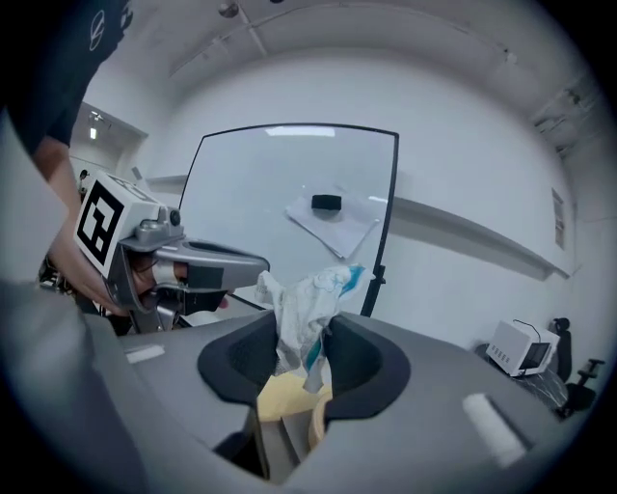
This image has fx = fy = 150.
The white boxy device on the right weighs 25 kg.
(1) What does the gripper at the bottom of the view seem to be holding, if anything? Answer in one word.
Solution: Wrapper
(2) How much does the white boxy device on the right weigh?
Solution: 25 kg
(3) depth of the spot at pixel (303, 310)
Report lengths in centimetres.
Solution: 9.3
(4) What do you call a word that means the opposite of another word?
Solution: An antonym
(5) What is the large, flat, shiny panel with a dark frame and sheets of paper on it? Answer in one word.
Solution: Whiteboard
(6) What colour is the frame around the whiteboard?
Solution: Black
